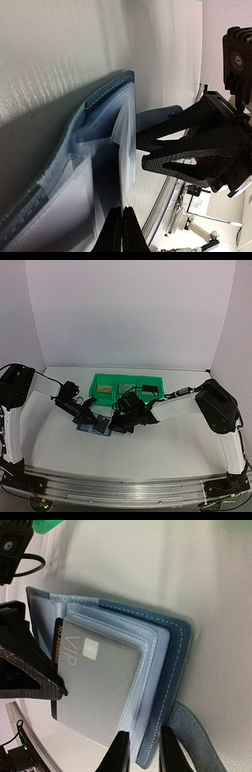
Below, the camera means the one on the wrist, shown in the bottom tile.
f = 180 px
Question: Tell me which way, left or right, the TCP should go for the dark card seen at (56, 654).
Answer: Left.

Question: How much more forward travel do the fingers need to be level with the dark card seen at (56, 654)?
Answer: 31 mm.

